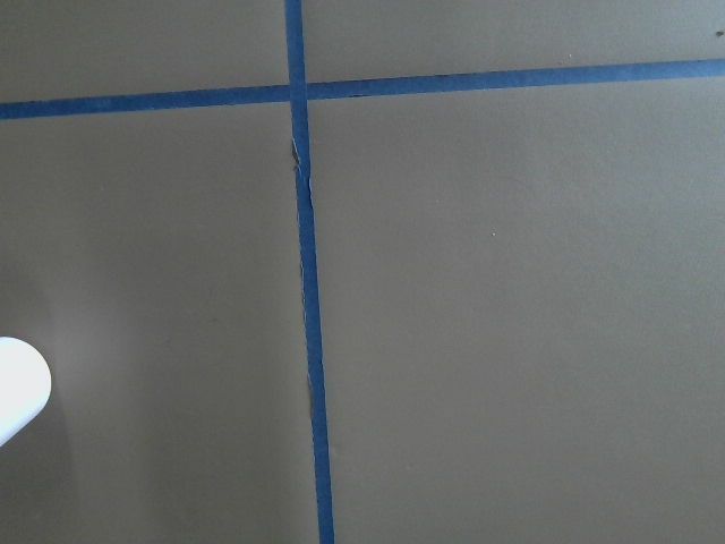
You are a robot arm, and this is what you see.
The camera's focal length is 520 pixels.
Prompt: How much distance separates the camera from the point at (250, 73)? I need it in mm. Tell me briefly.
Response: Around 319 millimetres.

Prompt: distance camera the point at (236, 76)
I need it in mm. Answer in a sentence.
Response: It's about 320 millimetres away.

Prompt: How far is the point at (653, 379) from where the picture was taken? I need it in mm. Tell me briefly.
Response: Looks like 337 millimetres.

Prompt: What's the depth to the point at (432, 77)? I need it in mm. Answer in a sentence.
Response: The depth is 319 millimetres.

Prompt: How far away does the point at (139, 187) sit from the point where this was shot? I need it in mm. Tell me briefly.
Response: 327 millimetres.

